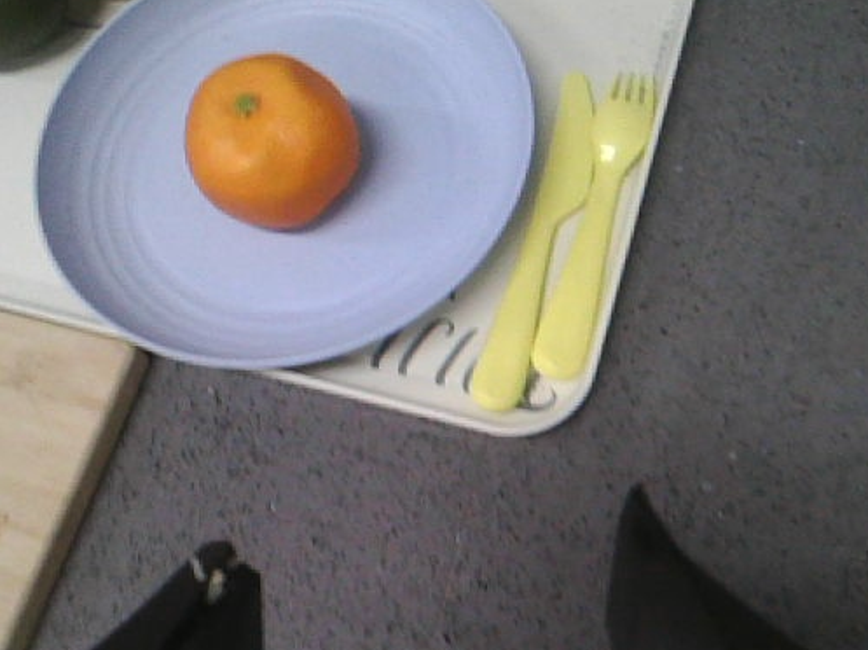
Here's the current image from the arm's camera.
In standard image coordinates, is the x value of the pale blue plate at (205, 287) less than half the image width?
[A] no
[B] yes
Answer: B
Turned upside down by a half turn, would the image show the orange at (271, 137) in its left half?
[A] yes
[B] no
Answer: B
